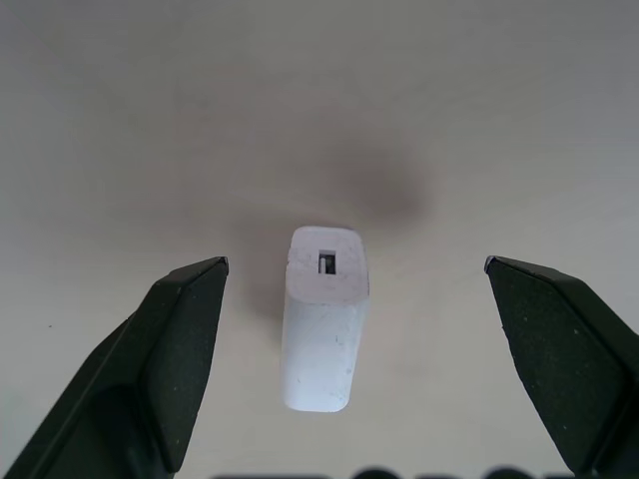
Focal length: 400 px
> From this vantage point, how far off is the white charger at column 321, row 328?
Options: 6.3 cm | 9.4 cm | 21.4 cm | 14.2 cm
9.4 cm
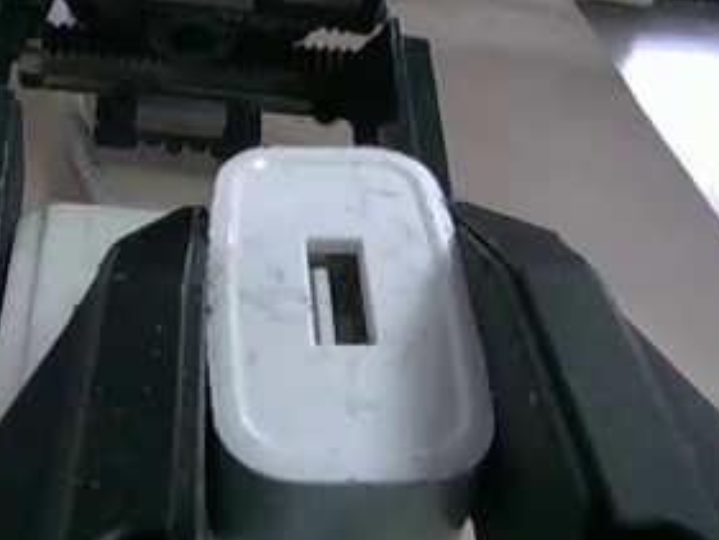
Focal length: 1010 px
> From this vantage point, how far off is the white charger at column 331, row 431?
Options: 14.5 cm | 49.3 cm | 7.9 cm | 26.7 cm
7.9 cm
